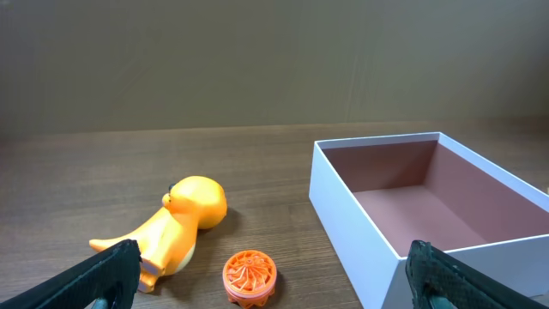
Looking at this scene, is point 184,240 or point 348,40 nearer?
point 184,240

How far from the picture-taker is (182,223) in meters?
0.275

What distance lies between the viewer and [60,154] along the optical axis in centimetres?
49.9

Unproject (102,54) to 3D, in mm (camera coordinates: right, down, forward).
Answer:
(-327, -191, 522)

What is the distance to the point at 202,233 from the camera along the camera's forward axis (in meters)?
0.339

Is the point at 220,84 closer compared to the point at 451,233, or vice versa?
the point at 451,233

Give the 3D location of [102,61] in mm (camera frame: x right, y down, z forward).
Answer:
(-331, -180, 527)

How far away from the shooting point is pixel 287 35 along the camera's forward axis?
0.551 m

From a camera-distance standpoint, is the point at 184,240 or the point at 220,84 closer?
the point at 184,240

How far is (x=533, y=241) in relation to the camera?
22.4 centimetres

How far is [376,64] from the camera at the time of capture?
606mm

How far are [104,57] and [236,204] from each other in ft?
1.298

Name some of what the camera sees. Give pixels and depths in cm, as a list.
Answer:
- box (352,232): 26.6 cm

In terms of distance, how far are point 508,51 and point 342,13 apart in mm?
413

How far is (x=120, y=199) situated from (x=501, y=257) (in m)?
0.439

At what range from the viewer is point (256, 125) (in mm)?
632

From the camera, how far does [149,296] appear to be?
0.266 meters

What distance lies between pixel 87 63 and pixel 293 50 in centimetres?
40.1
